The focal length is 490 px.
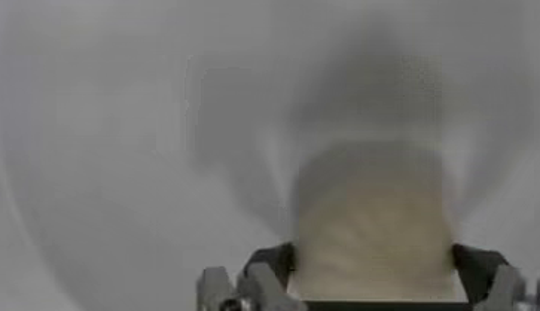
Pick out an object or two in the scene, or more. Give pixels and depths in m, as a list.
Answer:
- plate (109, 131): 0.238 m

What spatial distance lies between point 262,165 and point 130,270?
79mm

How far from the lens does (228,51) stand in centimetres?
23.5

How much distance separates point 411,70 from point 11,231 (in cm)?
20.3

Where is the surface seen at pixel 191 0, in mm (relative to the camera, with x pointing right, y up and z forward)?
(-35, 71, 231)

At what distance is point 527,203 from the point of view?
9.31 inches

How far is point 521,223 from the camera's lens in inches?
9.40

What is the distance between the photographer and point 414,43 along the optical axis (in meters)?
0.228

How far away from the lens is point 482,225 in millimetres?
242

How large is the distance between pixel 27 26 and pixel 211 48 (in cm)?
8.2

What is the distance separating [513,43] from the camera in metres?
0.226

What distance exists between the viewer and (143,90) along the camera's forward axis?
0.771 ft

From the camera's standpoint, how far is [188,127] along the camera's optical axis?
0.239m

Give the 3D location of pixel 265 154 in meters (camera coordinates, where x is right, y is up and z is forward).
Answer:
(-0.001, 0.001, 0.239)

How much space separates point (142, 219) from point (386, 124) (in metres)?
0.125
